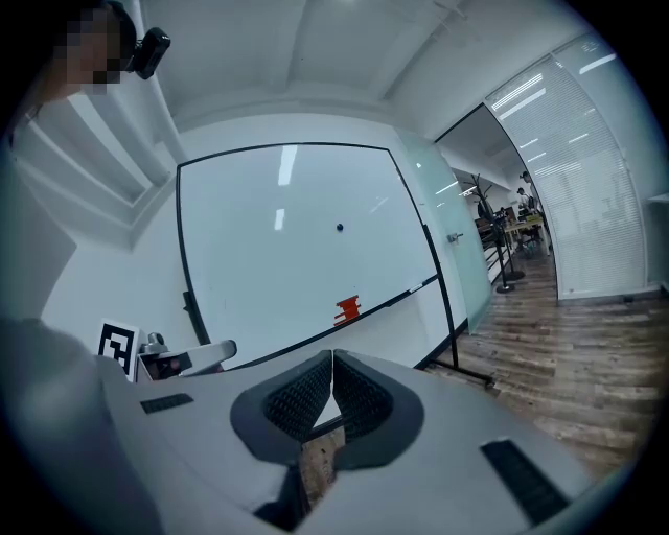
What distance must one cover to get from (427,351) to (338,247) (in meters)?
1.206

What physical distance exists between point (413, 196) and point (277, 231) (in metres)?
1.307

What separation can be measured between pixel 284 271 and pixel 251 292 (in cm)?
14.4

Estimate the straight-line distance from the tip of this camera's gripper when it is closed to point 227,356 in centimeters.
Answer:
17.0

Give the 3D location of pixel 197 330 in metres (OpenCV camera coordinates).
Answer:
(-0.486, 0.211, 0.432)

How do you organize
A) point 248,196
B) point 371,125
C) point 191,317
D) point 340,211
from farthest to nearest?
point 371,125, point 340,211, point 248,196, point 191,317

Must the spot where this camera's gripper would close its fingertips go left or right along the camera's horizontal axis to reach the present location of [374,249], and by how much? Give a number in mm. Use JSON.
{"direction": "right", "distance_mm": 192}

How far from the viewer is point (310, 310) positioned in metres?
0.592

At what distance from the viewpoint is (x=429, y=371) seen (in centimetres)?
109.2

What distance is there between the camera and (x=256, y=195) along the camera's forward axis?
1.873 ft

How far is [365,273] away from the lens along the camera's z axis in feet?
2.277

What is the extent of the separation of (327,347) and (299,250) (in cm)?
61.5

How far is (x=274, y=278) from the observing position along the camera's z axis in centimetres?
56.2

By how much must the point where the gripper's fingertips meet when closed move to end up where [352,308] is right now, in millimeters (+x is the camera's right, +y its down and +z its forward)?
(80, 106, 544)

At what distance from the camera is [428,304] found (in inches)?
47.43

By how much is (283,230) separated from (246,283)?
0.247 m

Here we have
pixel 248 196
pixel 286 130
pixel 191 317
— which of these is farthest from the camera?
pixel 286 130

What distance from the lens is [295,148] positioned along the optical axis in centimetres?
65.6

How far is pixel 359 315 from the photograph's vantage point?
2.159 feet

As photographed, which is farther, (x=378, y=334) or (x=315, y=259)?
(x=378, y=334)

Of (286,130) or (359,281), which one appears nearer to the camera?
(359,281)

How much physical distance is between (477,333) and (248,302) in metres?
1.952

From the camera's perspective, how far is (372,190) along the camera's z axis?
776 mm

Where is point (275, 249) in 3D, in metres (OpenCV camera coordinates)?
(-0.227, -0.082, 0.575)

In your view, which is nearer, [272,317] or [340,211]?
[272,317]

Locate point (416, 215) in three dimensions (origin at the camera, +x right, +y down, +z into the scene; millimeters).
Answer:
(495, -336, 875)

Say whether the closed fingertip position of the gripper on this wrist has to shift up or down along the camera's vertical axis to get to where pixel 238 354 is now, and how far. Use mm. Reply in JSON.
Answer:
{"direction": "down", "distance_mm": 249}
